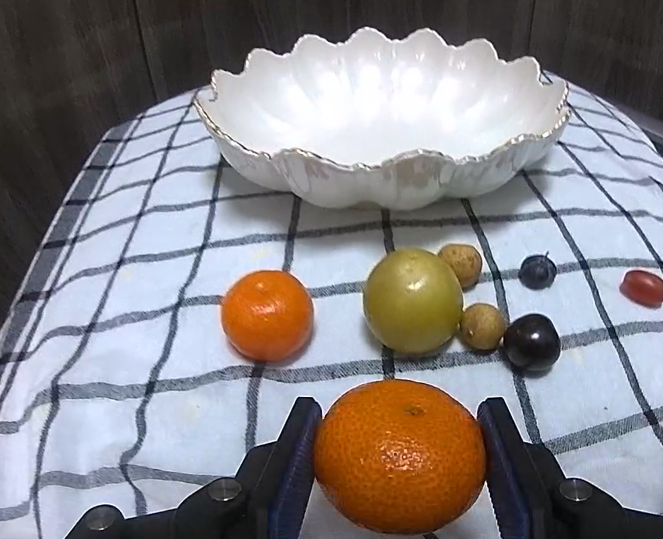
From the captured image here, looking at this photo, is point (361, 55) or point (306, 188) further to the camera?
point (361, 55)

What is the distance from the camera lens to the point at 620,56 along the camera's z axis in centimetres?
47.8

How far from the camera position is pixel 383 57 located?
0.407 meters

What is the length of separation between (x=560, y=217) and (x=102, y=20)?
599 millimetres

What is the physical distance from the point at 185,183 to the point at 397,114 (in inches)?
8.01

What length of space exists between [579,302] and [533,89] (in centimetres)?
20.5

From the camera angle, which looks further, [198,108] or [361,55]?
[361,55]

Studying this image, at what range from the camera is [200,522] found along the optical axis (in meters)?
0.065

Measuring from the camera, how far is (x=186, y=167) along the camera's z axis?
1.160 feet

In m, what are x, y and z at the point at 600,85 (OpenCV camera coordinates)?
(0.398, -0.294, 0.530)

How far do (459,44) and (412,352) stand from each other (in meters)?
0.664

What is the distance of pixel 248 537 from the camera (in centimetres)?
6.5

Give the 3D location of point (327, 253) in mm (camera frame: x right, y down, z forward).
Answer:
(-3, -9, 264)

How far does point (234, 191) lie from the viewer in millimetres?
321

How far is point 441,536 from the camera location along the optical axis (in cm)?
13.5

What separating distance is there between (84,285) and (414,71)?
0.352 m

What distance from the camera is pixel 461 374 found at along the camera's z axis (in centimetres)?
19.2

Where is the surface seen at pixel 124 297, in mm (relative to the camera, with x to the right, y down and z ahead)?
(-130, 15, 250)

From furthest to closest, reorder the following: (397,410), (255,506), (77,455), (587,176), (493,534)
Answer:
(587,176) > (77,455) > (493,534) > (397,410) > (255,506)

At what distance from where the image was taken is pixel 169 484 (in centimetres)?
16.2

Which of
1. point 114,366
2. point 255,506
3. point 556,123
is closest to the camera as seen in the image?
point 255,506

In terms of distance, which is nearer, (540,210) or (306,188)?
(306,188)

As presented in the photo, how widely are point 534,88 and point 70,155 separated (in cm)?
58.3
